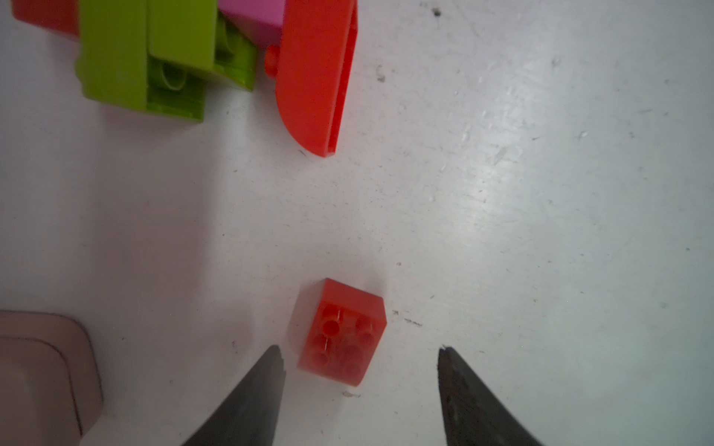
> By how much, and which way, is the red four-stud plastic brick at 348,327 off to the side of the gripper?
0.004 m to the left
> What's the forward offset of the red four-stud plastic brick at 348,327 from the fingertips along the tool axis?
0.017 m
